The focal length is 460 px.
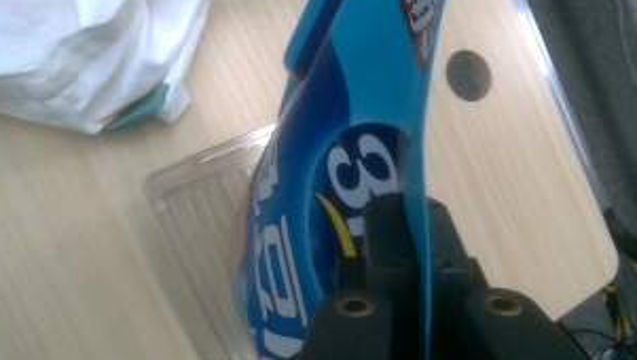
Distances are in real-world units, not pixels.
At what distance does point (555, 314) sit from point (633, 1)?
138.8 centimetres

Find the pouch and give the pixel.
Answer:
(375,157)

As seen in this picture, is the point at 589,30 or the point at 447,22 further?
the point at 589,30

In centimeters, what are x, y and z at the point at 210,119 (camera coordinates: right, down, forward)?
(-8.2, -4.6, 36.6)

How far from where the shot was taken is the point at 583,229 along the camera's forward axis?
44.3cm

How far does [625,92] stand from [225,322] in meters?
1.443

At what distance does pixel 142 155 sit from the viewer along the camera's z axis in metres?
0.352

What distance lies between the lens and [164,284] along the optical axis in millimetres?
345

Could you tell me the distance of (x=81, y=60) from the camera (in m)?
0.295

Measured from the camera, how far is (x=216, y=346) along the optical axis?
0.349 metres

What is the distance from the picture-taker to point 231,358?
1.148ft

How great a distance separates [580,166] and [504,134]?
0.096 metres

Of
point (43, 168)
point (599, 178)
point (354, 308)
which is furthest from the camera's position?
point (599, 178)

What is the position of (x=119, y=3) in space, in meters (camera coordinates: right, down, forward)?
(-0.120, -0.108, 0.295)

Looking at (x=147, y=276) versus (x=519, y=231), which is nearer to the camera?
(x=147, y=276)

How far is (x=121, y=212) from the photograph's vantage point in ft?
1.128

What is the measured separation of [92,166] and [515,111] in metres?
0.370

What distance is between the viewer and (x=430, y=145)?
41.1 cm
